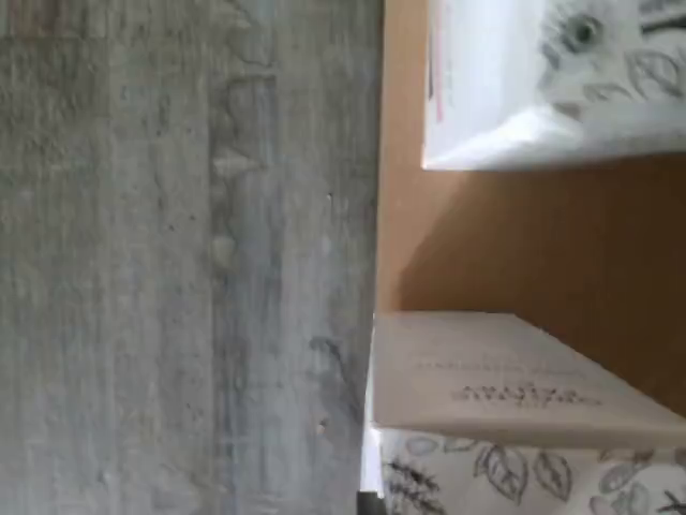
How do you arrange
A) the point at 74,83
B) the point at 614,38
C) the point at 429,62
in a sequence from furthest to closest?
the point at 74,83
the point at 429,62
the point at 614,38

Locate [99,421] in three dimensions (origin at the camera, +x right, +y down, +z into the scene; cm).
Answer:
(-14.7, 8.8, 37.8)

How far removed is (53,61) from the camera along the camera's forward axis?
0.357m

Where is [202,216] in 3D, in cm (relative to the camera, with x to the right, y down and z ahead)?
(-8.6, -3.0, 36.9)

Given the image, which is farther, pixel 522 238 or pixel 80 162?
pixel 80 162

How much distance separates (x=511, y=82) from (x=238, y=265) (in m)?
0.258

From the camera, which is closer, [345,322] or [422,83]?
[422,83]

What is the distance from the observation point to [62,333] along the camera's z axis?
1.221 ft

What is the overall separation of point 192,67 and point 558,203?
0.210 meters

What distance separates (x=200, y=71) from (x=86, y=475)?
0.795 ft

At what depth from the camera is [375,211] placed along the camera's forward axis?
1.224 ft

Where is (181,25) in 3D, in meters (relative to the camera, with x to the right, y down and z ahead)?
(-0.094, -0.134, 0.358)

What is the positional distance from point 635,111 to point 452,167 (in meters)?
0.168

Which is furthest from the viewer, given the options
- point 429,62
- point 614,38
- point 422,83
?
point 422,83

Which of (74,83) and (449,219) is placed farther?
(74,83)

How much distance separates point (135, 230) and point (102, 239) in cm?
1.9

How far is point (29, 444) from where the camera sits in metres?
0.378

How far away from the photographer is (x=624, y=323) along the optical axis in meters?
0.304

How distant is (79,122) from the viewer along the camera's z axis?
36.1cm

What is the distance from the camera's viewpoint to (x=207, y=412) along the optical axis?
1.247 feet

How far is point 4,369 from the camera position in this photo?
373 mm

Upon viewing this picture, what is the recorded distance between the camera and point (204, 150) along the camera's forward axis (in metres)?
0.365

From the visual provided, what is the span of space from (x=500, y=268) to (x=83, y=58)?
25.2 cm
